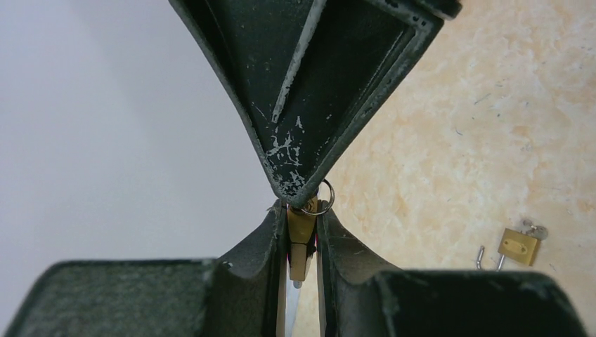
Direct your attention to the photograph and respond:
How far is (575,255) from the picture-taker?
0.306 meters

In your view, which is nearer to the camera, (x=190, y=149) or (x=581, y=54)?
(x=581, y=54)

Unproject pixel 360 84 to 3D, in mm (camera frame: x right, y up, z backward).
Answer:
(15, 22, -78)

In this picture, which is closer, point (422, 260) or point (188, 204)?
point (422, 260)

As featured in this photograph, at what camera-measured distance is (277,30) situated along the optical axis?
77mm

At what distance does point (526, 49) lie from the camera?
15.58 inches

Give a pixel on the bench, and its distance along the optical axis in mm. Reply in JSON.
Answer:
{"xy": [492, 105], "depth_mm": 418}

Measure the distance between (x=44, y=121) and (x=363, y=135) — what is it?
57.9 cm

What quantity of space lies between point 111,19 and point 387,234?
24.80 inches

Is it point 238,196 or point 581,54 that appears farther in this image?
point 238,196

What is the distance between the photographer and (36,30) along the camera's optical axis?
49.6 cm

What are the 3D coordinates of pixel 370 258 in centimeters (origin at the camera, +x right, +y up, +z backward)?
(1.8, -2.3, -7.9)

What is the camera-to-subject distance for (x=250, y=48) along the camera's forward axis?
0.270 feet

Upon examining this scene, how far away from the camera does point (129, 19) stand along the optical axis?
22.23 inches

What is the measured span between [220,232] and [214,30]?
620 millimetres

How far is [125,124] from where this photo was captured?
1.852ft

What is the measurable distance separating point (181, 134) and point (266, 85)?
0.579m

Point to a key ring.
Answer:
(323,200)

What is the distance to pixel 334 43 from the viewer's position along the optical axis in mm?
73
